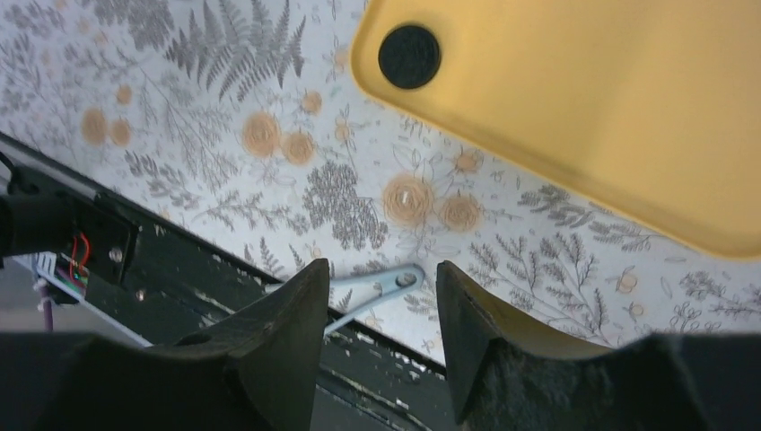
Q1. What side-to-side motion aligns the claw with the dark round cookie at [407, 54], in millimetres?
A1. 18 millimetres right.

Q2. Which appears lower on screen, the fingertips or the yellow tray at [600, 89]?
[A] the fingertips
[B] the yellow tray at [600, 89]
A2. A

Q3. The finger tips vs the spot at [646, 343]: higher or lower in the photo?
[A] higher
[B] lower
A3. A

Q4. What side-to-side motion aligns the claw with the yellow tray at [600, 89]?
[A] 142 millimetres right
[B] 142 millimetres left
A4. A

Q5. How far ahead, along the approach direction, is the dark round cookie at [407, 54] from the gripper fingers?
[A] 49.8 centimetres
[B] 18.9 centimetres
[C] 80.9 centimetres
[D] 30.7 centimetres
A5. B

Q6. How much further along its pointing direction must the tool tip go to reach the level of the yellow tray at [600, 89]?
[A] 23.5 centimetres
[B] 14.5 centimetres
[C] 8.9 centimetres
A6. B

